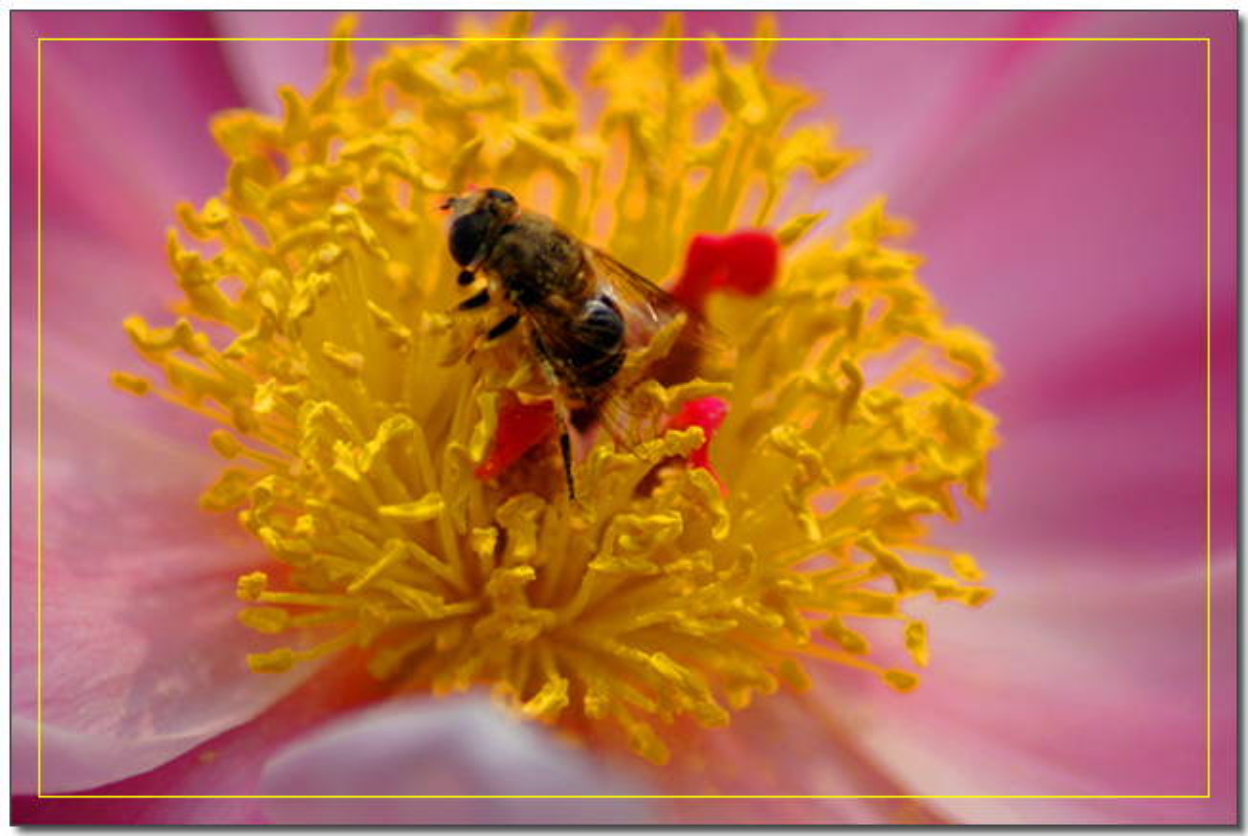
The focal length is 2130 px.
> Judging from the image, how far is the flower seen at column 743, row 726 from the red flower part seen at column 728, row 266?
1.0 inches
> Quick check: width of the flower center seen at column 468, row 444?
1.8 inches
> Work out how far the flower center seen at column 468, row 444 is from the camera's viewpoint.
4.2 inches
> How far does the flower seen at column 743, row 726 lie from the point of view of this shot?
4.5 inches
